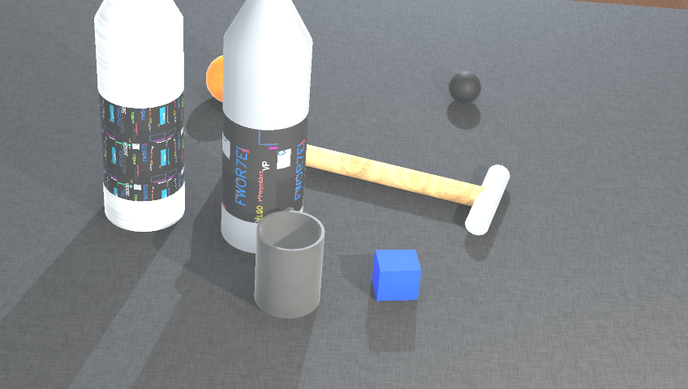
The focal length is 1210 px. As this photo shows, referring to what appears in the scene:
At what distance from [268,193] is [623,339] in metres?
0.388

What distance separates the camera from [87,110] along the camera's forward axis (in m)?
1.508

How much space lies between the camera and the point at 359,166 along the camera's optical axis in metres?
1.406

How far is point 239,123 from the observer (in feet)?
3.967

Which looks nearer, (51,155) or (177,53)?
(177,53)

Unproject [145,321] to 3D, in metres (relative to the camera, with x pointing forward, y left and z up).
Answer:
(1.192, 0.195, -0.125)

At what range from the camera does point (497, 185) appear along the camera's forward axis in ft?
4.551

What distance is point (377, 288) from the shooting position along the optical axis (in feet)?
4.048

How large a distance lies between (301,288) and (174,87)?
244 mm

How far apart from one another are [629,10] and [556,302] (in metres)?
0.744

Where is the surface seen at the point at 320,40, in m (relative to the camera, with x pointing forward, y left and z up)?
(1.703, 0.032, 0.216)

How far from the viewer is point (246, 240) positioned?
50.61 inches

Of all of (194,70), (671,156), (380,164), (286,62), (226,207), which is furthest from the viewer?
(194,70)

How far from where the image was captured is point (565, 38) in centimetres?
176.1

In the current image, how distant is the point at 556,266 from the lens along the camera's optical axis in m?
1.310

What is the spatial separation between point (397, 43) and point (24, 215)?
623mm

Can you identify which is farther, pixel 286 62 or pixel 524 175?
pixel 524 175
